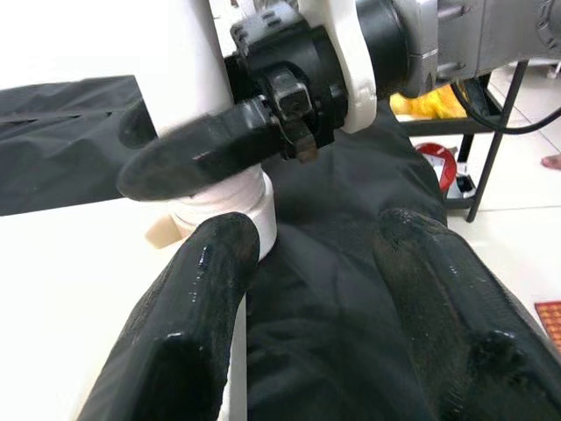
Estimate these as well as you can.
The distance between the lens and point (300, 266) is 18.6 centimetres.
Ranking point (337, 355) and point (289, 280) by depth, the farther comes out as point (289, 280).
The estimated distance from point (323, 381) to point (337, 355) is 1.2 centimetres.
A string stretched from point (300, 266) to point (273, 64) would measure 9.9 centimetres.
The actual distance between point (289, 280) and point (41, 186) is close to 21.6 centimetres.
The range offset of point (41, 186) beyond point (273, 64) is 13.7 centimetres.
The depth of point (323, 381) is 14.1 centimetres.
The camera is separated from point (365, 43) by 13.5 centimetres.
